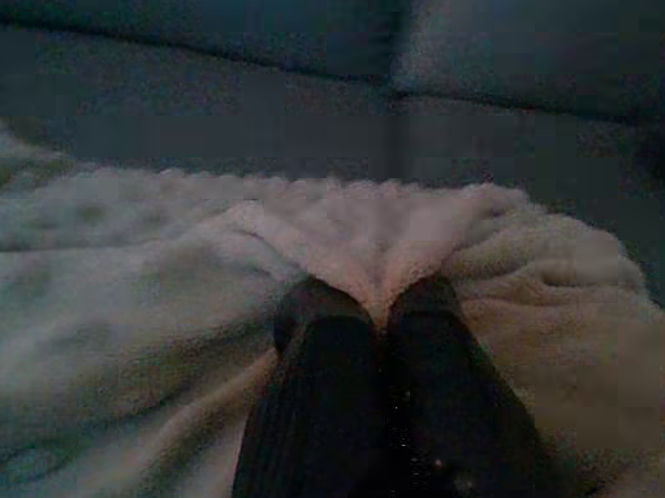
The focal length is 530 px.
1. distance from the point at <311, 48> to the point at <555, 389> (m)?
0.471 meters
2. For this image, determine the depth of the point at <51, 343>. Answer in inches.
3.6 inches
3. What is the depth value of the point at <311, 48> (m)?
0.502 meters
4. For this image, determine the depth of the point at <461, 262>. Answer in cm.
10.7 centimeters
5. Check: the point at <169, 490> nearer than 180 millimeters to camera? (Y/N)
Y
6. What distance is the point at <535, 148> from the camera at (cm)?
42.9 centimeters
